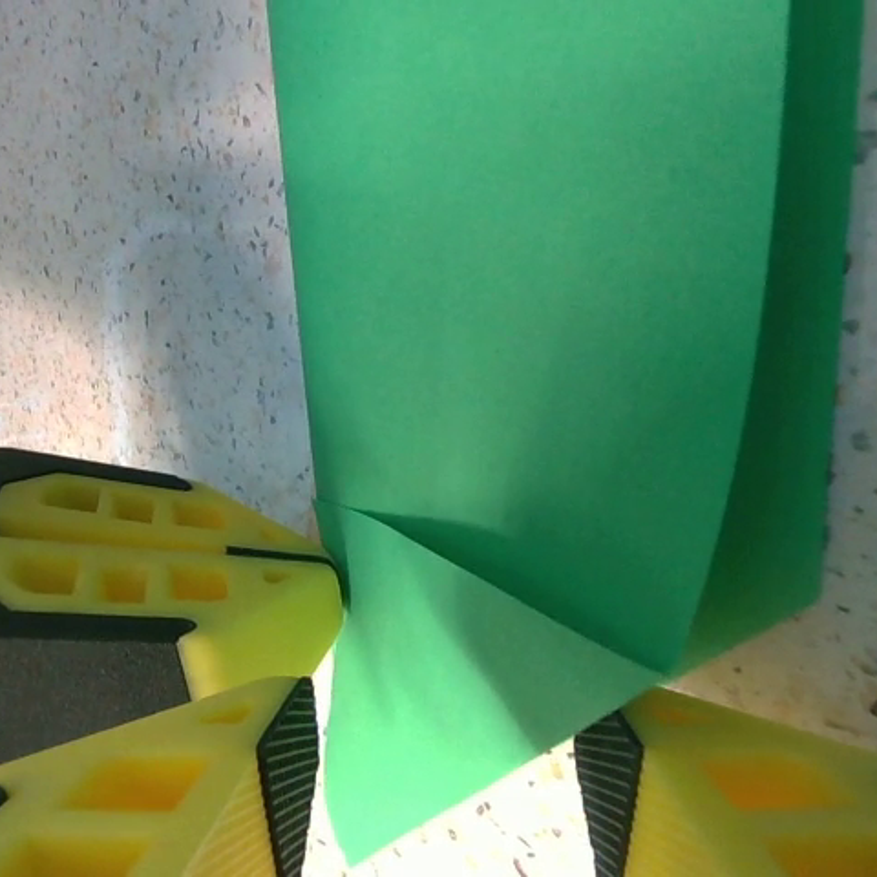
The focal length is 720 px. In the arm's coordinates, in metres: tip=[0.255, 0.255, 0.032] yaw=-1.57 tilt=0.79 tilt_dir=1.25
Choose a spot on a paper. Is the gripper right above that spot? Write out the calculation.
Paper: pixel (536, 190)
Where the gripper would land: (521, 664)
Error right in the picture: about -0.001 m
Error up in the picture: about 0.066 m
Picture right, in the arm's axes = (cos(yaw), sin(yaw)) = (cos(-1.57), sin(-1.57)) = (0.001, -1.000)
Picture up, in the arm's axes = (-sin(yaw), cos(yaw)) = (1.000, 0.001)
Move = error right * picture right + error up * picture up = -0.001 * (0.001, -1.000) + 0.066 * (1.000, 0.001) = (0.066, 0.001) m
New position = tip + move = (0.255, 0.255) + (0.066, 0.001) = (0.321, 0.256) m
Distance to move = sqrt(0.066^2 + 0.001^2) = 0.066 m
Lined up (within 0.02 m)? 0.066 >= 0.02, so no
